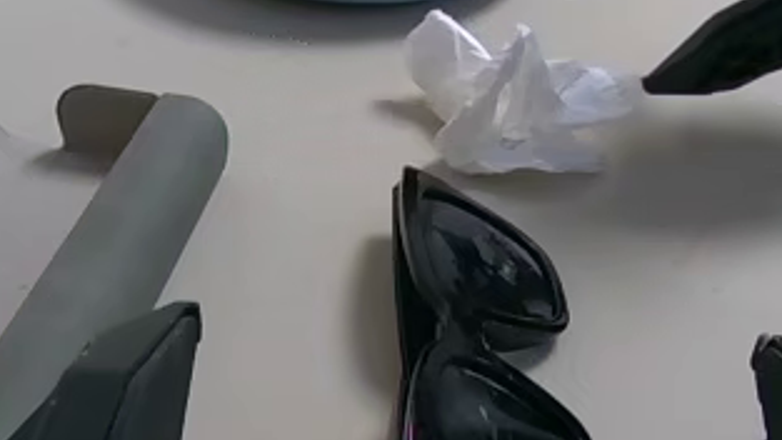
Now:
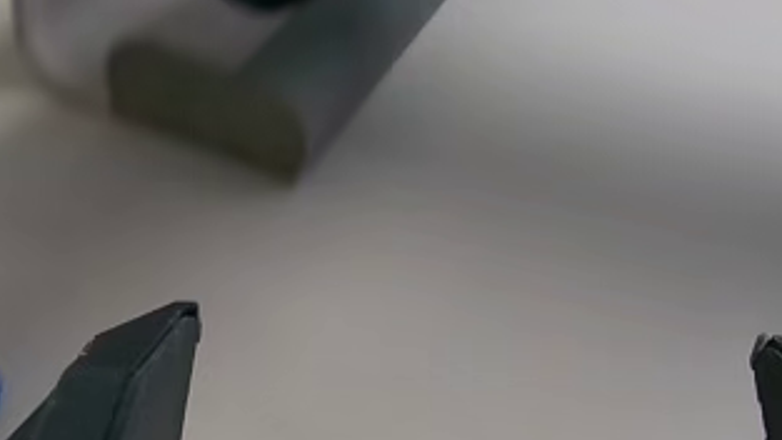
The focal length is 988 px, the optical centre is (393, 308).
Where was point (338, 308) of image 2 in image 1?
out of view
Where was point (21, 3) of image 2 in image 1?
out of view
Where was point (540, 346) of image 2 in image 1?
out of view
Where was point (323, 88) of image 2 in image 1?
hidden
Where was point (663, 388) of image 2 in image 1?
out of view
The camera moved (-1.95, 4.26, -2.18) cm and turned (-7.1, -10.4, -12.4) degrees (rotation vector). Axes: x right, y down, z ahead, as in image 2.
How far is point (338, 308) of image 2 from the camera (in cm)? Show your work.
Match in image 1: out of view, so can't triangulate
Depth ≈ 23.6 cm
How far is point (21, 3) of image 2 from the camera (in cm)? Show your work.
Match in image 1: out of view, so can't triangulate
Depth ≈ 25.0 cm
